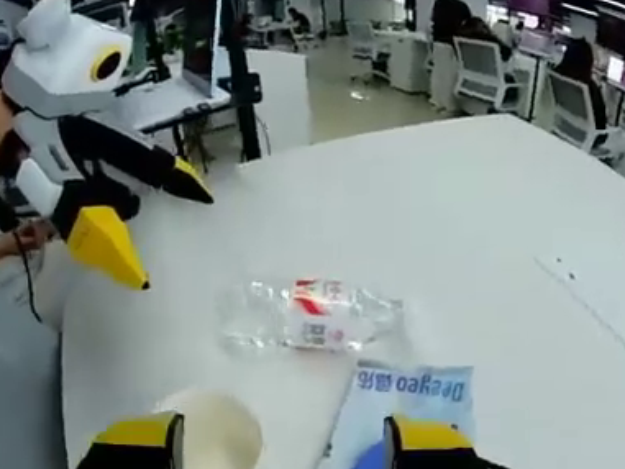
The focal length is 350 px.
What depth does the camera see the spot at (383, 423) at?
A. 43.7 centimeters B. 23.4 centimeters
B
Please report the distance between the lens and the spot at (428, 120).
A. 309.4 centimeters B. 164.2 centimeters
A
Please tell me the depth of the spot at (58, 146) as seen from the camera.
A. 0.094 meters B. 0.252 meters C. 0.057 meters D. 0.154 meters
D
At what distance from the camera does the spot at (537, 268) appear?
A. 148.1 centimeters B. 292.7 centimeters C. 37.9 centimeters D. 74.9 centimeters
C
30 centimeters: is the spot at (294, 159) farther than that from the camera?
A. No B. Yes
B
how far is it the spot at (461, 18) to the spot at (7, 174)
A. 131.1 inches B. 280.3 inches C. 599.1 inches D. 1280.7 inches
A
